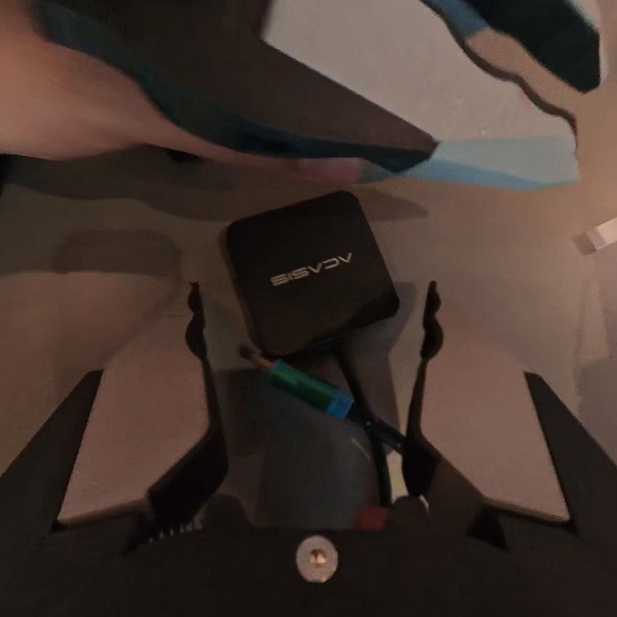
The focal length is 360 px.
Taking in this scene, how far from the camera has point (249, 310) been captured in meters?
0.144

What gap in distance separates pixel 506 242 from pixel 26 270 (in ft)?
0.703

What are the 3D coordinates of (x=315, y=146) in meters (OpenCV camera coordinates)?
(0.001, -0.031, 0.070)

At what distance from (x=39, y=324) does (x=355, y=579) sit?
15.6 centimetres

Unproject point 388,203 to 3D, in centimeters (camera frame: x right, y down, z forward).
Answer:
(3.9, -5.0, 17.0)

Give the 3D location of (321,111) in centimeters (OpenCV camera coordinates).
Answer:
(0.3, -3.6, 6.6)

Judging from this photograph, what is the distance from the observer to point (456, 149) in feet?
0.258

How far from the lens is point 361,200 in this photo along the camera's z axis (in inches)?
6.67

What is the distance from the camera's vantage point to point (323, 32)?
6.6 cm

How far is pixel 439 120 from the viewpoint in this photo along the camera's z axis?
2.97 inches

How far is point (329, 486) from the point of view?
0.142 m

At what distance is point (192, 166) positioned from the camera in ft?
0.547

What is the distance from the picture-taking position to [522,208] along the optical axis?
175 millimetres

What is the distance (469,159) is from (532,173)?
0.082 feet

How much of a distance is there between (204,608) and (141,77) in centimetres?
7.9

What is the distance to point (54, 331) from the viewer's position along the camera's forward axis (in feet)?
0.482
